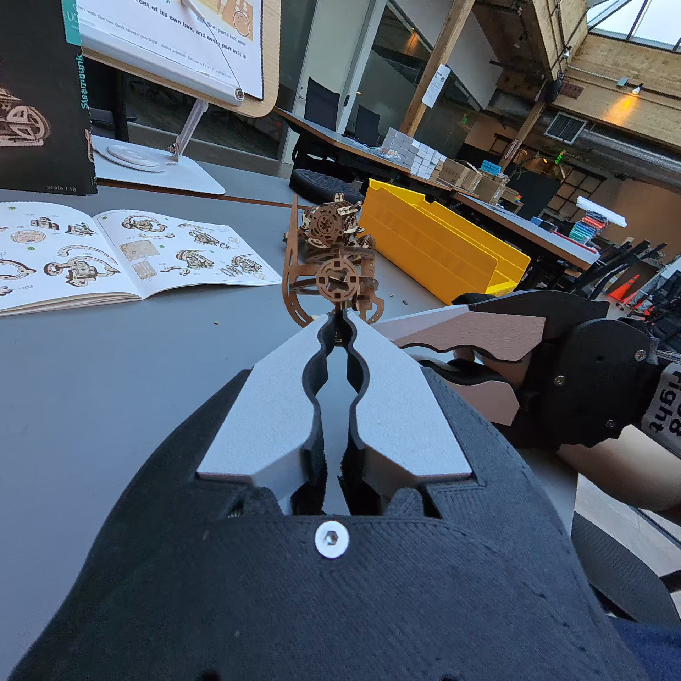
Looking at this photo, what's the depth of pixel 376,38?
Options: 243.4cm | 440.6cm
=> 440.6cm
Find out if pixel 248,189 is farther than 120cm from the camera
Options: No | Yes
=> No
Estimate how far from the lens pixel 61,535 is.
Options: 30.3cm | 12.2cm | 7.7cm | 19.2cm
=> 12.2cm
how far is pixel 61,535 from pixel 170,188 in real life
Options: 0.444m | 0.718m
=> 0.444m
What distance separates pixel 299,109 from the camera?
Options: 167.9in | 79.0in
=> 167.9in
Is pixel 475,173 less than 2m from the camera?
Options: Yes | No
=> No
